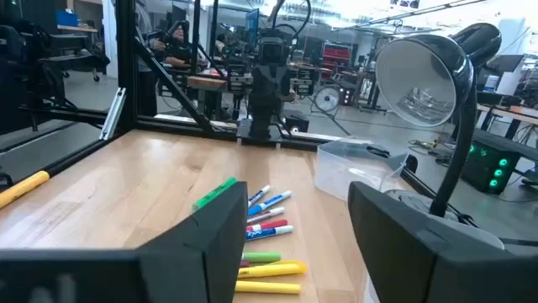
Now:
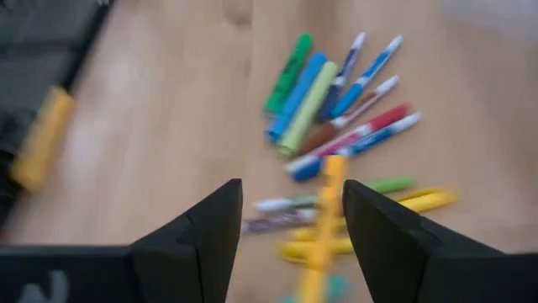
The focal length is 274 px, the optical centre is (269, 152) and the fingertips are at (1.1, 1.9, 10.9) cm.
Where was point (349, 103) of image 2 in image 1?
[253, 213]
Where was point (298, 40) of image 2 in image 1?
[227, 179]
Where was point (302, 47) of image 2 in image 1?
[229, 181]
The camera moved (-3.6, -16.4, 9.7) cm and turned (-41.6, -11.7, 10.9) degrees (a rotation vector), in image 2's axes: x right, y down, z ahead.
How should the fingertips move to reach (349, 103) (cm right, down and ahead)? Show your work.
In image 1: (253, 213)
Lens distortion: small
Corrected for the turn = (253, 213) rotated by (41.6, 11.7, -10.9) degrees = (305, -4)
Disparity in y = -4 − 103 = -107 px
Pixels from centre = -4 − 152 = -156 px
Depth = (focal length × move down − pixels from centre × move ahead) / disparity = (274 × (-16.4) − (-156) × 9.7) / (-107) = (-4493.6 − (-1513.2)) / (-107) = -2980.4 / (-107) = 27.9 cm
Right of the camera = (x − centre x) × depth / focal length = (349 − 269) × 27.9 / 274 = 8.1 cm
Down from the camera = (y − centre y) × depth / focal length = (103 − 152) × 27.9 / 274 = -5.0 cm
From the fingertips = (right, down, depth) − fingertips = (8.1, -5.0, 27.9) − (1.1, 1.9, 10.9) = (7.0, -6.9, 17.0) cm
Would closing now pinch that exact spot? no
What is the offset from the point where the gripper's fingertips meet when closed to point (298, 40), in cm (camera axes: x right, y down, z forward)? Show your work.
In image 1: (227, 179)
Lens distortion: small
Corrected for the turn = (227, 179) rotated by (41.6, 11.7, -10.9) degrees = (267, -41)
Disparity in y = -41 − 40 = -81 px
Pixels from centre = -41 − 152 = -193 px
Depth = (focal length × move down − pixels from centre × move ahead) / disparity = (274 × (-16.4) − (-193) × 9.7) / (-81) = (-4493.6 − (-1872.1)) / (-81) = -2621.5 / (-81) = 32.4 cm
Right of the camera = (x − centre x) × depth / focal length = (298 − 269) × 32.4 / 274 = 3.4 cm
Down from the camera = (y − centre y) × depth / focal length = (40 − 152) × 32.4 / 274 = -13.2 cm
From the fingertips = (right, down, depth) − fingertips = (3.4, -13.2, 32.4) − (1.1, 1.9, 10.9) = (2.3, -15.1, 21.5) cm
Would closing now pinch that exact spot? no
